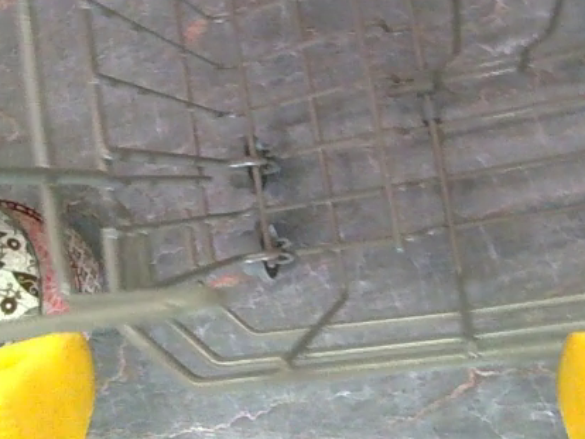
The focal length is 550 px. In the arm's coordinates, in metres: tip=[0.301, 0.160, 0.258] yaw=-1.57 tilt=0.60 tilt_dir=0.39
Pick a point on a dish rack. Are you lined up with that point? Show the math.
Dish rack: pixel (445, 61)
Spot straight below the gripper: (429, 249)
Gap right in the picture ~ 0.012 m
Gap up in the picture ~ 0.113 m
Picture right, in the arm's axes = (cos(yaw), sin(yaw)) = (cos(-1.57), sin(-1.57)) = (0.001, -1.000)
Picture up, in the arm's axes = (-sin(yaw), cos(yaw)) = (1.000, 0.001)
Move = gap right * picture right + gap up * picture up = 0.012 * (0.001, -1.000) + 0.113 * (1.000, 0.001) = (0.113, -0.012) m
Target = tip + move = (0.301, 0.160) + (0.113, -0.012) = (0.414, 0.148) m
Length of the move = sqrt(0.113**2 + (-0.012)**2) = 0.114 m
Lined up (within 0.02 m)? 0.114 >= 0.02, so no
